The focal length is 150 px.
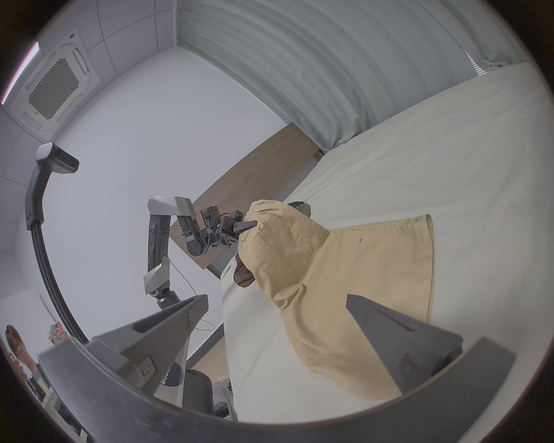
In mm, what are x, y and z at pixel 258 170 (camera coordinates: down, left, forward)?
(-425, 148, 1182)

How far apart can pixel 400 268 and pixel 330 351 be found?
151 mm

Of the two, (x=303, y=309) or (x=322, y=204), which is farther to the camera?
(x=322, y=204)

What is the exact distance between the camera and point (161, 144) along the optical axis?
3.176ft

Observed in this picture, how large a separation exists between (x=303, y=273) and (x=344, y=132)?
1.276m

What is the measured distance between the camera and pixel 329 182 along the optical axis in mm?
695

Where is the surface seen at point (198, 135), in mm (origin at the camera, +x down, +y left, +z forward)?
(-736, 664, 1076)

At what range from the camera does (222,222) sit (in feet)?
1.266

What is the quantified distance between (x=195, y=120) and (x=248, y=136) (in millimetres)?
510

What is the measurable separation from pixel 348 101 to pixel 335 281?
123.3 cm

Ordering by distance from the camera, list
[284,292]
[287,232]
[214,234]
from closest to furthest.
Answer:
[284,292], [287,232], [214,234]

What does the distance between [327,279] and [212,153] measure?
49.12 inches

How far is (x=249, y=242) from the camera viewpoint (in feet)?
1.109

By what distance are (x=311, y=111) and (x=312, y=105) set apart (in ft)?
0.194

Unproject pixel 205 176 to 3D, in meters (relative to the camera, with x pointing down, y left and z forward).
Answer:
(-0.355, 0.560, 1.084)

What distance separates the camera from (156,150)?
952 millimetres

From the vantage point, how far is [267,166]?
1.206 metres

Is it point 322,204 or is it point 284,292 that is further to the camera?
point 322,204

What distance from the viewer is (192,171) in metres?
1.052

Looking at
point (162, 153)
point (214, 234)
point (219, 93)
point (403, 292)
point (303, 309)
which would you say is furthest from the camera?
point (219, 93)

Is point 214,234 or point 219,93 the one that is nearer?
point 214,234

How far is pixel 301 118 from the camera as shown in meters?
1.249

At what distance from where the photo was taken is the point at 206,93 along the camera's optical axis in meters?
1.104
